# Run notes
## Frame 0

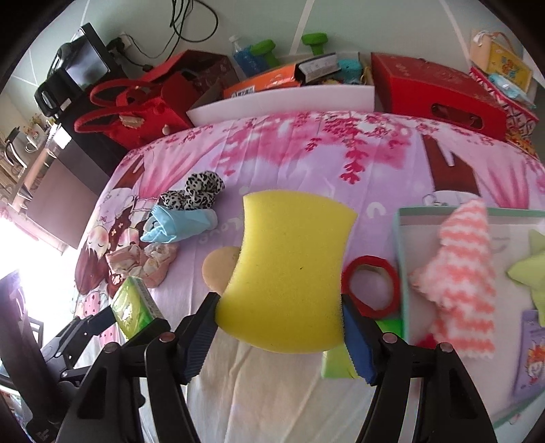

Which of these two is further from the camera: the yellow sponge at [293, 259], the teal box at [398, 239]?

the teal box

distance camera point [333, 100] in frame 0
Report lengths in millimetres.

around 305 millimeters

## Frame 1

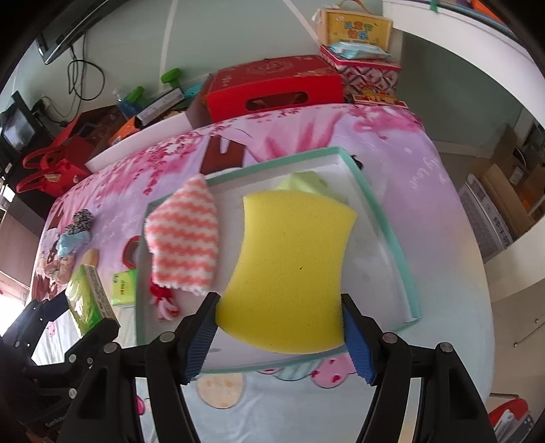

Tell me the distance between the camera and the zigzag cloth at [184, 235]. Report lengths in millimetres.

around 220 millimeters

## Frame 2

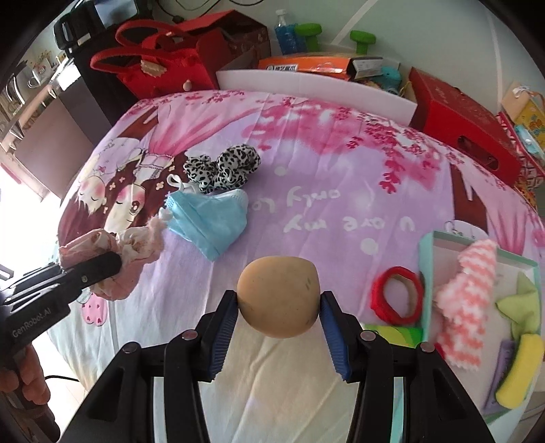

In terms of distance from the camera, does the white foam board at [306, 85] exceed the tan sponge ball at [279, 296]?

yep

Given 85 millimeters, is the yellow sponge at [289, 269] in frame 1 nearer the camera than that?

nope

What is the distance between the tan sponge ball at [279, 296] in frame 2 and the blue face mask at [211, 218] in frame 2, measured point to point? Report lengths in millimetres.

around 117 millimeters

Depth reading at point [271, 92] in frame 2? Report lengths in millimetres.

around 337 millimeters

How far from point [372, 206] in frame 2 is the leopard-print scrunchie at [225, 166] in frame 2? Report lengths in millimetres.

around 165 millimeters

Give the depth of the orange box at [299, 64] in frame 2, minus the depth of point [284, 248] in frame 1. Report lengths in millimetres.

184 millimeters

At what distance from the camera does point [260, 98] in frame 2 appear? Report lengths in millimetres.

around 313 millimeters

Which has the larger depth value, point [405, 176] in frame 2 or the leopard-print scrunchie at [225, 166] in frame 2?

point [405, 176] in frame 2

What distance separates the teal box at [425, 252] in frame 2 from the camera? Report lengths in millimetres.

around 174 millimeters

